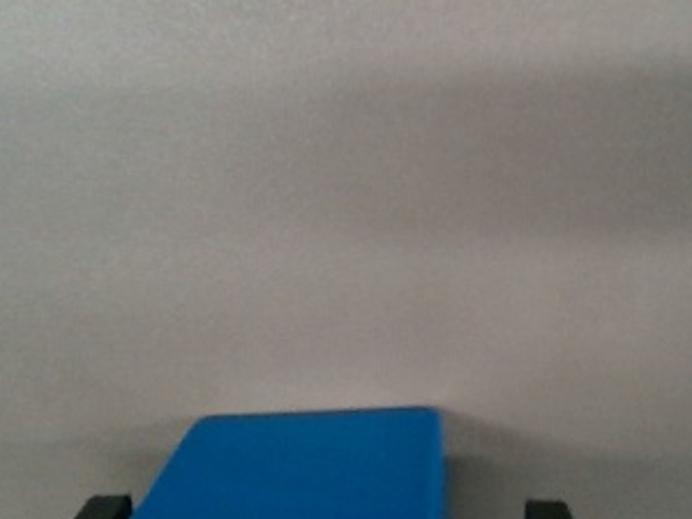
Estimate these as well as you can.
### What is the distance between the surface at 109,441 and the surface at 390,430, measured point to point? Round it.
2 inches.

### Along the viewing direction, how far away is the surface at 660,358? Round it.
6 inches.

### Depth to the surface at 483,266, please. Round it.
6 inches.

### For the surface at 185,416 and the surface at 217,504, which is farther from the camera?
The surface at 185,416.

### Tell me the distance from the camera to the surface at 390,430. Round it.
6 inches.

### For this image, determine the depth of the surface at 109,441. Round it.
7 inches.

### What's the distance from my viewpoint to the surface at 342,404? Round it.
7 inches.

